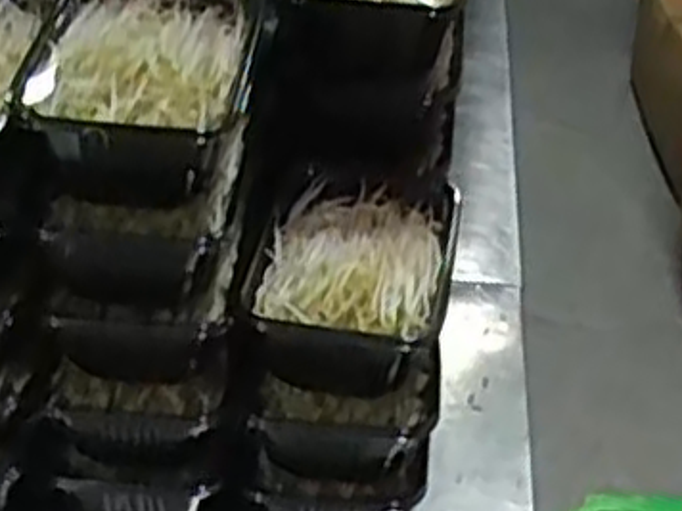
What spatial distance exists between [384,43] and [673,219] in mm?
1906

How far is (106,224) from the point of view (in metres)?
0.69

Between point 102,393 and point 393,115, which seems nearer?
point 102,393

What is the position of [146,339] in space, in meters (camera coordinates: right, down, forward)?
(-0.114, 0.050, 0.722)

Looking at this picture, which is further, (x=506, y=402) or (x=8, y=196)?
(x=506, y=402)

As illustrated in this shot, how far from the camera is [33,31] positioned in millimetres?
731

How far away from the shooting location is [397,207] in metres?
0.81

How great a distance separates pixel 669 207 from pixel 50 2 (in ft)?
6.78

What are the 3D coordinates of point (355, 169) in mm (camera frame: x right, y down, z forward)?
(10, -58, 827)

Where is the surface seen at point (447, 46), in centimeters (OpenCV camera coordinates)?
(7.0, -13.8, 81.1)

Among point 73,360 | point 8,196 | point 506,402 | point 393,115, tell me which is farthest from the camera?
point 506,402

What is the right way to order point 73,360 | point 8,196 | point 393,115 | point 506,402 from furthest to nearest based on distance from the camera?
1. point 506,402
2. point 393,115
3. point 73,360
4. point 8,196

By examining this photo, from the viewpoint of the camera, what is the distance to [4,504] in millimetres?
810

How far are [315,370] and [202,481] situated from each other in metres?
0.12

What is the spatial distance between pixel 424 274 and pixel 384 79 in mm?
149

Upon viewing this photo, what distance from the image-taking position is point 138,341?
72.4cm

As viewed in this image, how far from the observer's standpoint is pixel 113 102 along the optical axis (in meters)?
0.66

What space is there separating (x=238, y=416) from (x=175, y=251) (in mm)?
124

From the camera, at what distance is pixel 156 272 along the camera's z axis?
0.70 meters

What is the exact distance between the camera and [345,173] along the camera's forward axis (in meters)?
0.83

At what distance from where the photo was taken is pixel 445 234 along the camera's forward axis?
2.590ft

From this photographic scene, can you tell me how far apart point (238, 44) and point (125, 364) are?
20.3 centimetres
